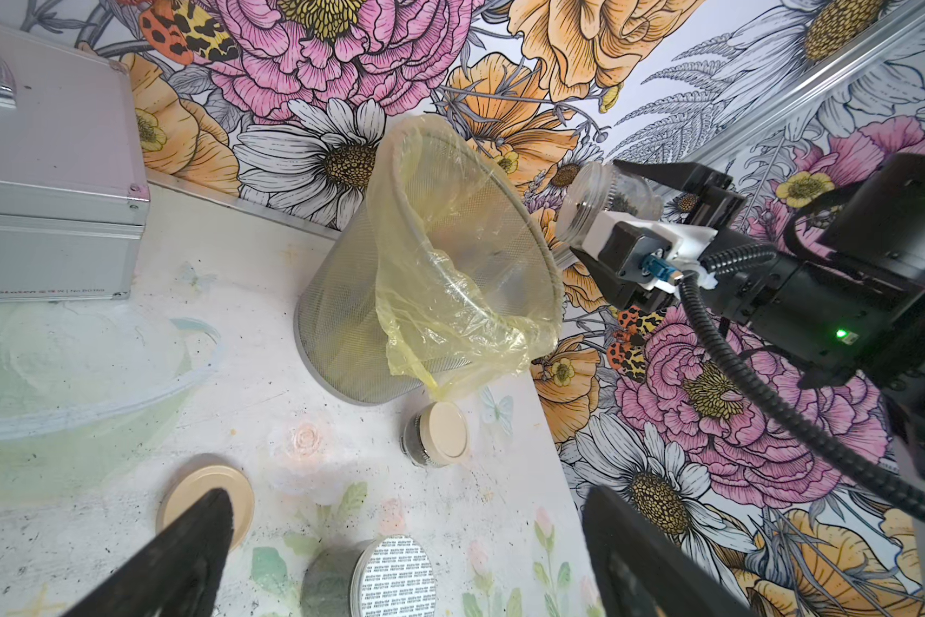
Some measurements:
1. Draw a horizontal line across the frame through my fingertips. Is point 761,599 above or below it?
Below.
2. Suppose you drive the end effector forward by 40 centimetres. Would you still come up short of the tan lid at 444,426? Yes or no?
No.
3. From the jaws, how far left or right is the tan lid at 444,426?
42 millimetres to the right.
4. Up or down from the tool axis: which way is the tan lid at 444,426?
Down.
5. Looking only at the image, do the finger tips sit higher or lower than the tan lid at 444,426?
Lower.
